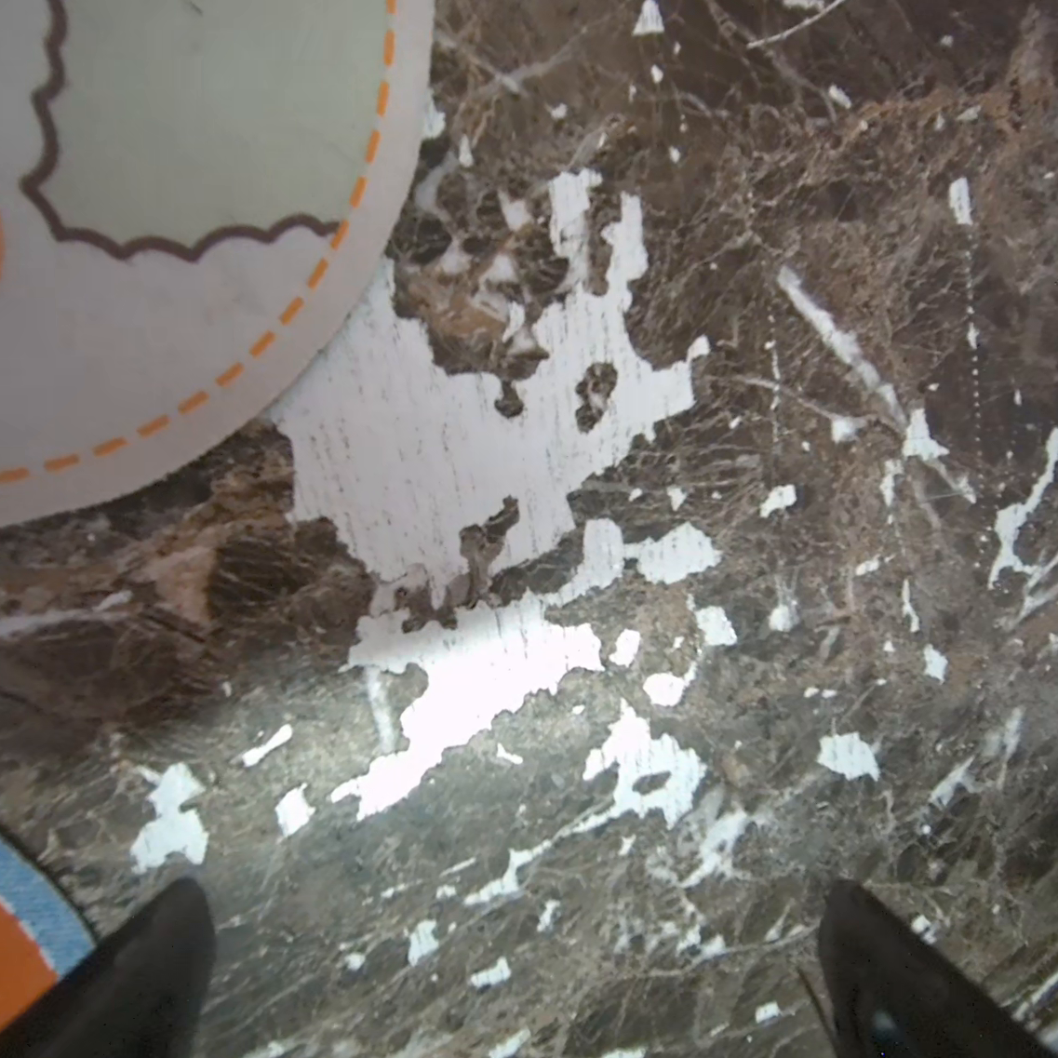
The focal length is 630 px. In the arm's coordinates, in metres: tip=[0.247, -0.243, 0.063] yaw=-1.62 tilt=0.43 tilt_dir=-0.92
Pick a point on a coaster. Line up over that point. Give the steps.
Coaster: at (13, 234)
Going straight down, the gripper lands at: (441, 745)
Error right in the picture ≈ -0.069 m
Error up in the picture ≈ 0.096 m
Picture right, in the arm's axes = (cos(yaw), sin(yaw)) = (cos(-1.62), sin(-1.62)) = (-0.049, -0.999)
Picture up, in the arm's axes = (-sin(yaw), cos(yaw)) = (0.999, -0.049)
Move = error right × picture right + error up × picture up = -0.069 × (-0.049, -0.999) + 0.096 × (0.999, -0.049) = (0.099, 0.064) m
Goal = tip + move = (0.247, -0.243) + (0.099, 0.064) = (0.346, -0.179) m
Length of the move = √(0.099² + 0.064²) = 0.118 m
Lined up to begin with (within 0.02 m)? 0.118 ≥ 0.02, so no
